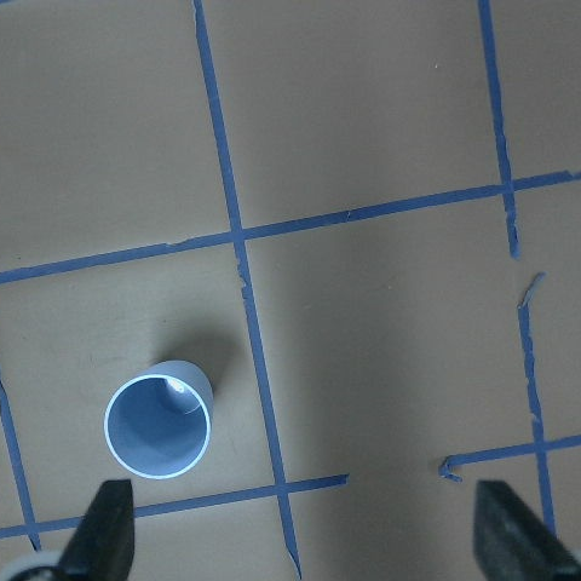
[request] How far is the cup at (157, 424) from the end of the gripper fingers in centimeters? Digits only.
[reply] 35.1
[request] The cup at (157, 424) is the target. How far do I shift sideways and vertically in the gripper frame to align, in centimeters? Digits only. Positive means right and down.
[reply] -10.1, 9.5
